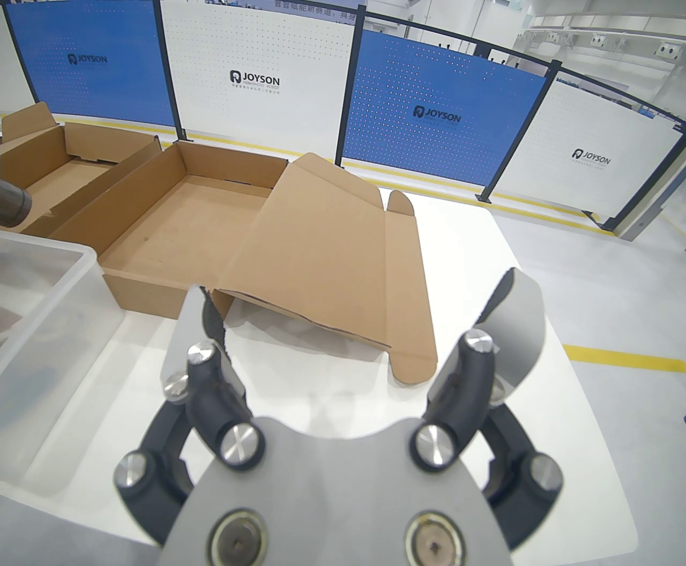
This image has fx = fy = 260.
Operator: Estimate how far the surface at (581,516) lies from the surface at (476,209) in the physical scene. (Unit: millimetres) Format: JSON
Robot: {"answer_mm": 537}
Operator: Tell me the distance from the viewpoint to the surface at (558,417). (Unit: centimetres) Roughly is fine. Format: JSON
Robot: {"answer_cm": 29}
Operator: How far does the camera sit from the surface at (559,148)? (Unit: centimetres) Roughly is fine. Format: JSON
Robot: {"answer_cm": 205}
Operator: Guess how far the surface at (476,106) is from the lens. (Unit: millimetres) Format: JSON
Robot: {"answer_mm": 1963}
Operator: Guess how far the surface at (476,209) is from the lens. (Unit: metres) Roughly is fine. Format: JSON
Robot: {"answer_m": 0.59}
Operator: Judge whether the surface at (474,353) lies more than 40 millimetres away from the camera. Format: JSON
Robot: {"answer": true}
